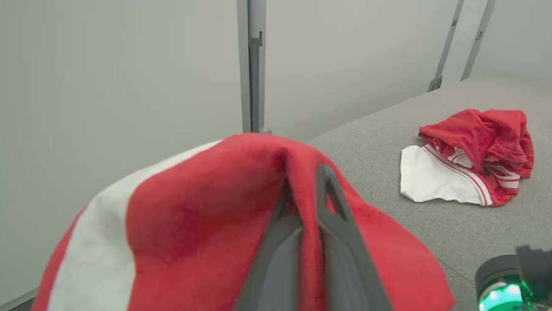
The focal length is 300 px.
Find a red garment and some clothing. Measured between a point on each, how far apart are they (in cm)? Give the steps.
Red garment: at (484, 136), depth ≈ 47.1 cm
Clothing: at (468, 167), depth ≈ 49.6 cm
Gap across the image ≈ 5.1 cm
Depth gap = 49.6 − 47.1 = 2.5 cm
Distance = √(gap across the image² + depth gap²) = √(5.1² + 2.5²) = 5.7 cm
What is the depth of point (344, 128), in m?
0.67
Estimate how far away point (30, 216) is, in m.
0.52
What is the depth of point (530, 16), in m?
1.12
